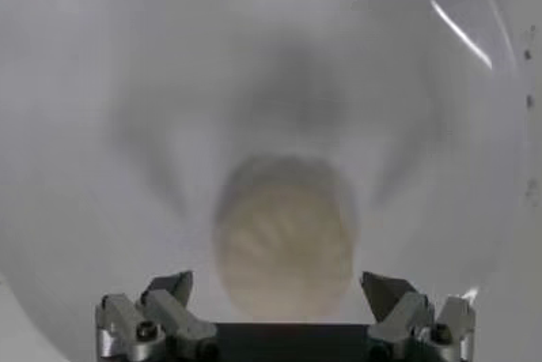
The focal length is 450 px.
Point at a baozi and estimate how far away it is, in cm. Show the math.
Position in the image: (284, 241)
Endpoints: (218, 251), (351, 251)
Apparent size = 351 - 218 = 133 px
True size ≈ 8.1 cm
Depth = focal length · true size / apparent size = 450 · 8.1 / 133 = 27.4 cm
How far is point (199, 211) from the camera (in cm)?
27.1
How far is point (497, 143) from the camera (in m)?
0.282
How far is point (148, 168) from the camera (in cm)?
26.3
